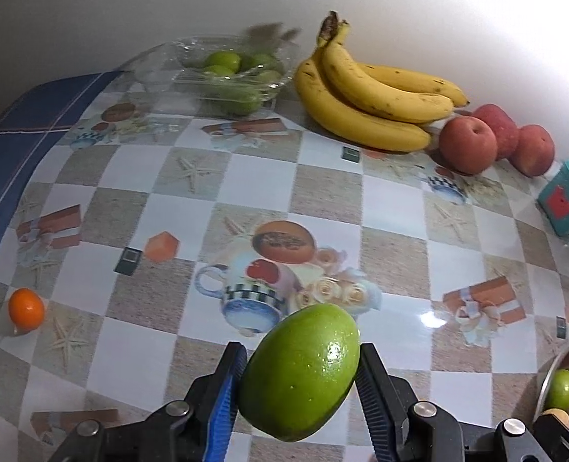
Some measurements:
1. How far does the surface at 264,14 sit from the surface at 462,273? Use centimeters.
40.7
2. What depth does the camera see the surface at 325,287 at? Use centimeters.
24.0
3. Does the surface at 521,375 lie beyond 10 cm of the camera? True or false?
true
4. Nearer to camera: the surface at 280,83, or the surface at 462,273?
surface at 462,273
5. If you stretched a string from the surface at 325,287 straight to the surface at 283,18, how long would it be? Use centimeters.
36.4
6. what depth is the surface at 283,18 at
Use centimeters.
35.8
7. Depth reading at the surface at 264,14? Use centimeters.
35.5
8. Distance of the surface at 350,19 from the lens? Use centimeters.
34.1
